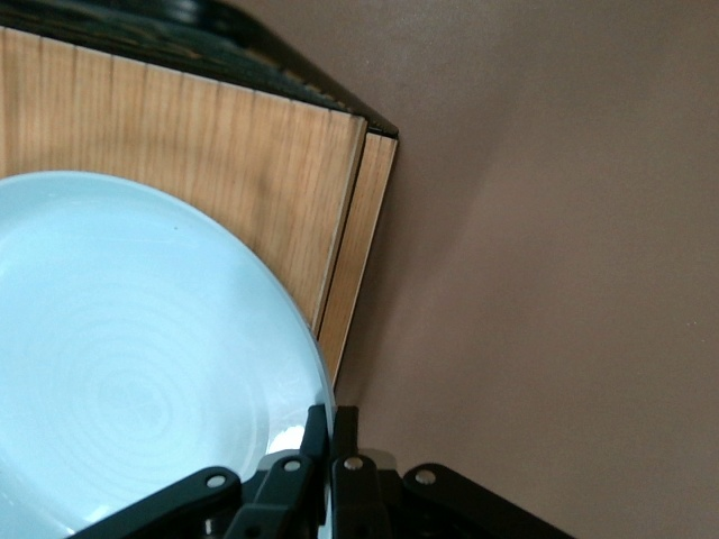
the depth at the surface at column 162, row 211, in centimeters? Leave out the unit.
15.0
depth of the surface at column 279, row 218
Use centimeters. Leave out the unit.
14.7
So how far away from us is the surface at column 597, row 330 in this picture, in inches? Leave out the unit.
11.9
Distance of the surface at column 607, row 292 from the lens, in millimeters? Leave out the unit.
294
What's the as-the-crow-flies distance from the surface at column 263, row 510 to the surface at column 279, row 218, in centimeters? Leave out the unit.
8.8
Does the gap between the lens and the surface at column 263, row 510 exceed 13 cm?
No.
